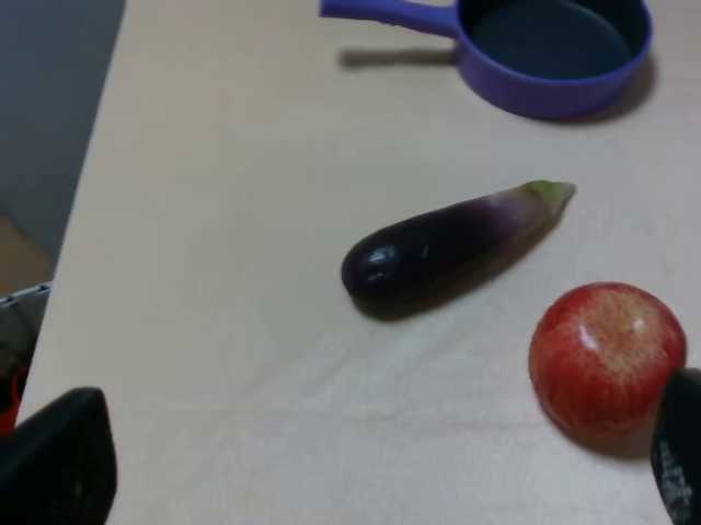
The depth of the surface at (140, 276) is 17.1 inches.
The surface at (663, 54) is at a depth of 20.0 inches.
Measured from the camera, the surface at (346, 435) is 15.0 inches away.
The distance from the surface at (209, 421) to the surface at (654, 125) is 14.3 inches.
Measured from the camera, the surface at (654, 125) is 18.7 inches away.
The surface at (510, 277) is at a depth of 16.6 inches.
Measured from the camera, the closer of the surface at (560, 123) and the surface at (209, 421) is the surface at (209, 421).
